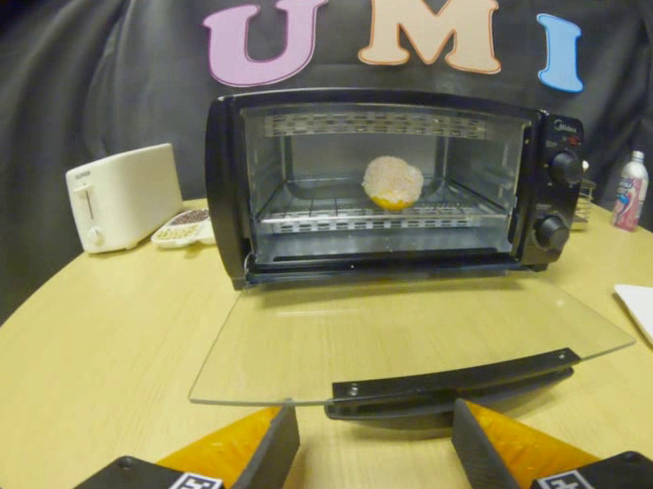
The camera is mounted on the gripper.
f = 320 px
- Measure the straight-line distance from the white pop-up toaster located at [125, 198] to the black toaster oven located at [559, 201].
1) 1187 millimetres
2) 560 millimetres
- 2
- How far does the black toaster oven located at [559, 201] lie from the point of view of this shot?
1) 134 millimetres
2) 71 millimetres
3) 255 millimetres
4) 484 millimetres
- 3
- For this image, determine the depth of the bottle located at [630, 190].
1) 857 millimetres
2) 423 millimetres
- 2
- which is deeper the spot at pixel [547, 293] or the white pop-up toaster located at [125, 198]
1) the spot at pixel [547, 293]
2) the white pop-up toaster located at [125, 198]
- 2
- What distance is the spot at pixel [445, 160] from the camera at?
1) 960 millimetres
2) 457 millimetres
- 2
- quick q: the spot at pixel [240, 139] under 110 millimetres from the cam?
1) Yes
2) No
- 2
